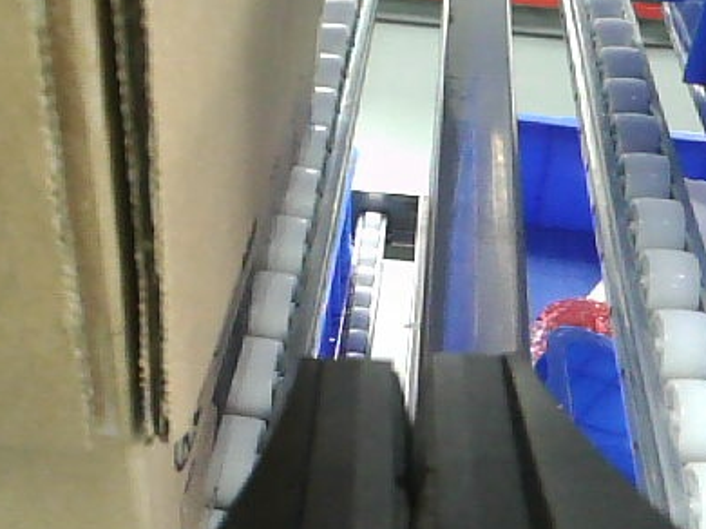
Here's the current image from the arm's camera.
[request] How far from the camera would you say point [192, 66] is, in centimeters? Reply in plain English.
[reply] The distance between the lens and point [192, 66] is 17.5cm.
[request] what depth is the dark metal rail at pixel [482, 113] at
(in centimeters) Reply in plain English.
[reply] The dark metal rail at pixel [482, 113] sits 43.9cm from the camera.
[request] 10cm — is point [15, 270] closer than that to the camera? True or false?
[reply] false
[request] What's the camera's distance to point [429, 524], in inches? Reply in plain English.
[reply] The camera is separated from point [429, 524] by 3.3in.
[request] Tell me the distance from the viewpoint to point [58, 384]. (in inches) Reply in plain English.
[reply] The distance from the camera to point [58, 384] is 6.3in.
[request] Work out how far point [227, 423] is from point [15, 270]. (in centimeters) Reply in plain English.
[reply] The vector from point [227, 423] to point [15, 270] has a length of 20.8cm.
